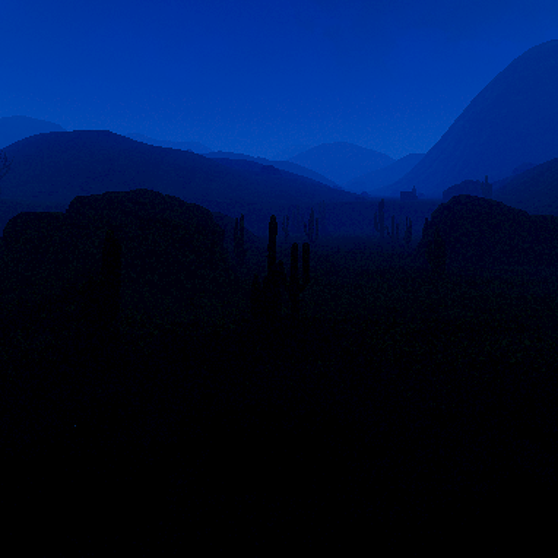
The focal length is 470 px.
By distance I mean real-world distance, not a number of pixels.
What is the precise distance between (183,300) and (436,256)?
578 inches

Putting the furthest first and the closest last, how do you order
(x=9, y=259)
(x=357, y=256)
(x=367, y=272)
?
(x=357, y=256) > (x=367, y=272) > (x=9, y=259)

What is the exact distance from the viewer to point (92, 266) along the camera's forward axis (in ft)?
65.2

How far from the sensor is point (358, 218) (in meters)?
78.6

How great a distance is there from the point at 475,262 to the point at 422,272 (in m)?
7.45

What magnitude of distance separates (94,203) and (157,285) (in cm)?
804

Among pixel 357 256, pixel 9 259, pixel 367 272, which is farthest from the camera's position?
pixel 357 256

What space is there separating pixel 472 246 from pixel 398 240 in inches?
818

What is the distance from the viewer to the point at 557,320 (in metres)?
17.9

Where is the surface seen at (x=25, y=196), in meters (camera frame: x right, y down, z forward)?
(-36.67, -11.82, 66.13)

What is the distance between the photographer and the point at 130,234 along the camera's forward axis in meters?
24.6

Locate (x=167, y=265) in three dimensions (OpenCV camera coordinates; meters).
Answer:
(-5.78, -0.73, 24.29)

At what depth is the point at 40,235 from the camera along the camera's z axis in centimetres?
2275

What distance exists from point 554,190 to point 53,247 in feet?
206

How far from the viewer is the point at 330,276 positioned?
1087 inches

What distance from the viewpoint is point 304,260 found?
1482cm

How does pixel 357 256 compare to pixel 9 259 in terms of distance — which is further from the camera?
pixel 357 256

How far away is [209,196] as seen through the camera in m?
74.8

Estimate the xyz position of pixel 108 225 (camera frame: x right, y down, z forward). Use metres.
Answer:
(-9.41, -2.93, 25.59)

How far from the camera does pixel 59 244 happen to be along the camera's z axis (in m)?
22.9

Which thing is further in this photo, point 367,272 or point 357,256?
point 357,256

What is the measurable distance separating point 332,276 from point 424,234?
14183mm
